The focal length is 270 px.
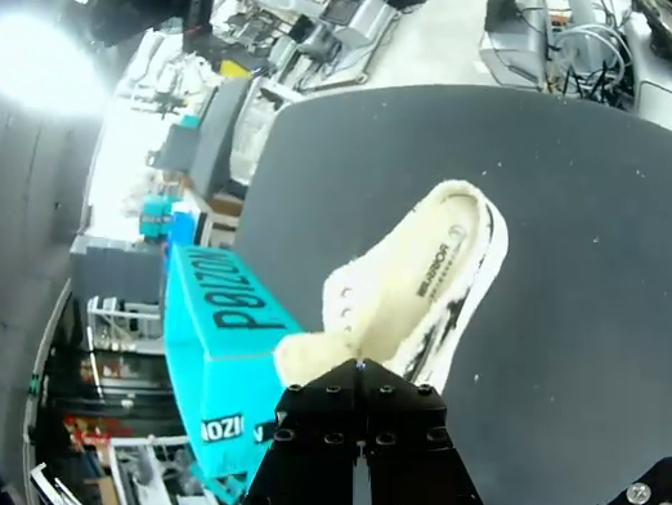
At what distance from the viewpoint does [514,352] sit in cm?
17.5

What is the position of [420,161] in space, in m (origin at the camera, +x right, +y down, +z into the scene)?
(0.090, -0.100, 0.275)

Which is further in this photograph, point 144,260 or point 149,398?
point 149,398

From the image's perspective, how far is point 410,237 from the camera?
0.707 ft

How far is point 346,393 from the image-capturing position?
0.086 metres

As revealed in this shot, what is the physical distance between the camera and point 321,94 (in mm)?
1912

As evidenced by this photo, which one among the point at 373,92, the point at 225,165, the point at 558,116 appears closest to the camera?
the point at 558,116

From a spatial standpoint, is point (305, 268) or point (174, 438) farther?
point (174, 438)

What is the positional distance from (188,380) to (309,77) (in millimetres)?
2320

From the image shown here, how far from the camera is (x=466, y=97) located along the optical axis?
238 millimetres

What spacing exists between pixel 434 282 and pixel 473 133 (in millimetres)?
157

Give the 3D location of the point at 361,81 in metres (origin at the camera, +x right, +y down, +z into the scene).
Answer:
(0.137, -1.139, 1.548)

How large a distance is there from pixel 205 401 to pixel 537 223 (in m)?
0.387

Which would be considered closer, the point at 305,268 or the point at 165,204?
the point at 305,268

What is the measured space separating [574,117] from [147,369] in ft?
14.694

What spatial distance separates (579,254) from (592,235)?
20 mm

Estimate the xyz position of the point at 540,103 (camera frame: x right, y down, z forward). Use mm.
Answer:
(188, -148, 175)

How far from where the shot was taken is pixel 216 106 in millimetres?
1513

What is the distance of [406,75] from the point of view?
1.297m

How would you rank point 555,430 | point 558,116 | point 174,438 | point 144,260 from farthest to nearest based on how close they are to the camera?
point 174,438 > point 144,260 > point 558,116 > point 555,430

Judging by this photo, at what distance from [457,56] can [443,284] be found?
146.1 centimetres

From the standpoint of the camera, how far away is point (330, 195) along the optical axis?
38.3cm

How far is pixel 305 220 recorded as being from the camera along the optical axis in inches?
16.52
